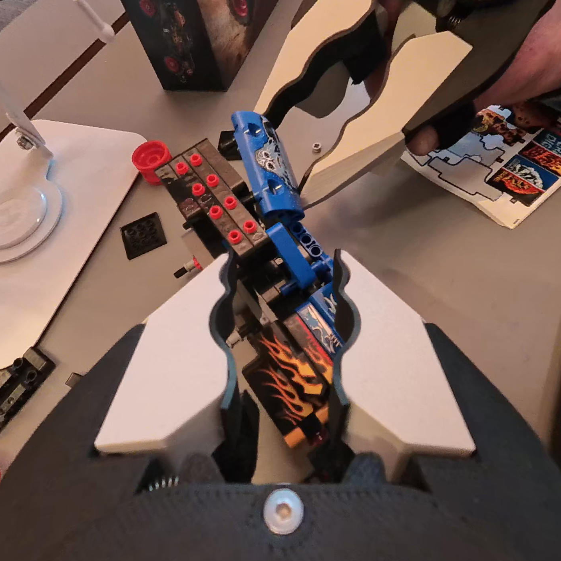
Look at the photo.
**Calculate the distance from point <417, 421> to point <554, 253>. (Unit: centimetres)**
20.8 centimeters

**From the camera, how far is point <442, 60>, in centimetres?**
13.8 centimeters

**Would point <111, 342> be more than 10 centimeters from the camera in this shot? Write 1 for yes and 0 for no.**
1

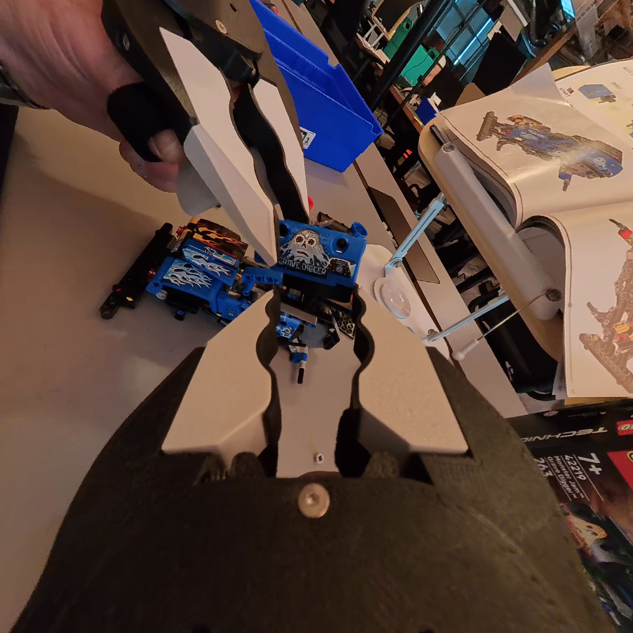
**Calculate the distance from point <284, 165> to point <594, 295>. (Unit: centimetres)**
23.6 centimeters

**From the camera, how far is point <405, 95>, in centimetres?**
209.8 centimeters

**Would point <286, 269> be more than 28 centimeters from the camera in this shot? Write 1 for yes and 0 for no.**
0

